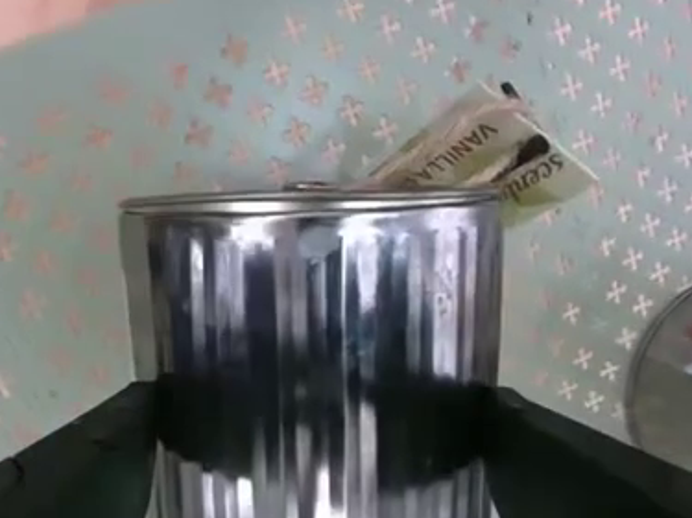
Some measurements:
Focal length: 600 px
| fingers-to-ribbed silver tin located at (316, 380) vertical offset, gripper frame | Up by 0.6 inches |
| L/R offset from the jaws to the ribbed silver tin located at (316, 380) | Left by 0.1 inches |
